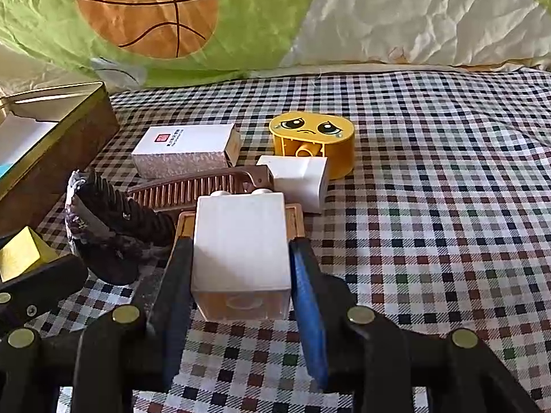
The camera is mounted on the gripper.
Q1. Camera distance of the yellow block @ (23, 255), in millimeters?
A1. 136 millimeters

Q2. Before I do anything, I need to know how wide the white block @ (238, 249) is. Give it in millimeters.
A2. 31 millimeters

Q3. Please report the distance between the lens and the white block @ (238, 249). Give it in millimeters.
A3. 113 millimeters

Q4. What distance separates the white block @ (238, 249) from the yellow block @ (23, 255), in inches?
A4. 4.1 inches

